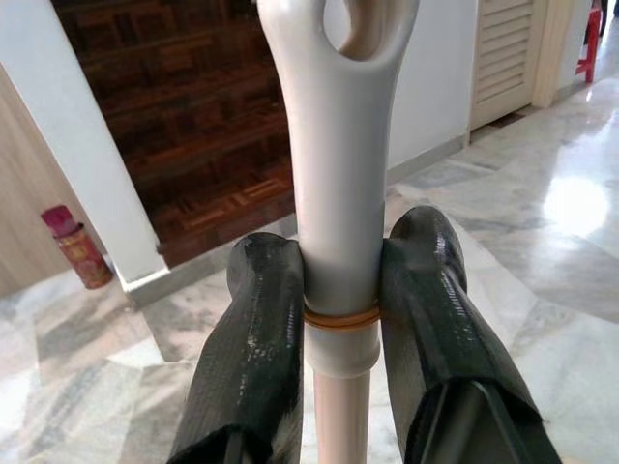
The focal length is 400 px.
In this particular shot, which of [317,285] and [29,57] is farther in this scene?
[29,57]

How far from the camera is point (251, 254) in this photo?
9.4 cm

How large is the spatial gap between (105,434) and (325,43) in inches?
44.55

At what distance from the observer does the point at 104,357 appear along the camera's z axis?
3.752ft

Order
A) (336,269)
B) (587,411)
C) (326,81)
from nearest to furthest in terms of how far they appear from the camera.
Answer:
(326,81) < (336,269) < (587,411)

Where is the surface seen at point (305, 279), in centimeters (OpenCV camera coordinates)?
(-0.2, 1.2, 9.5)

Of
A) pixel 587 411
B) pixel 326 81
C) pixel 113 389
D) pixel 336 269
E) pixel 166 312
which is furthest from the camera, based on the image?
pixel 166 312

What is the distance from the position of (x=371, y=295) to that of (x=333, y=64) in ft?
0.176

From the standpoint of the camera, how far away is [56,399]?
104.5cm

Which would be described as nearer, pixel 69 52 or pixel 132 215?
pixel 69 52

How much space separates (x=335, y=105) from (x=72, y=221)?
1493 mm

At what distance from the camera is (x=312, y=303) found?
0.318ft

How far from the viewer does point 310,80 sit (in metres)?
0.068

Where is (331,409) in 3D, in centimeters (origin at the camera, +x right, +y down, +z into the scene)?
(0.5, 5.5, 12.1)

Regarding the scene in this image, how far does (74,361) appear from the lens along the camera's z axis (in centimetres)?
114.7

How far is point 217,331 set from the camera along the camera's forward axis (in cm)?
7.1

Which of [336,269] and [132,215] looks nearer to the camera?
[336,269]

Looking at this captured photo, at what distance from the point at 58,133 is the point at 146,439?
0.768 metres

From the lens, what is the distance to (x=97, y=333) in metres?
1.231

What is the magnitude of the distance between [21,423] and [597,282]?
1577 millimetres

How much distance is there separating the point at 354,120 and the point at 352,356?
0.063 metres

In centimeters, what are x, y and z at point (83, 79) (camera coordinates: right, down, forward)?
(-56.2, -37.2, 95.8)

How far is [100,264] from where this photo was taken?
1406 mm
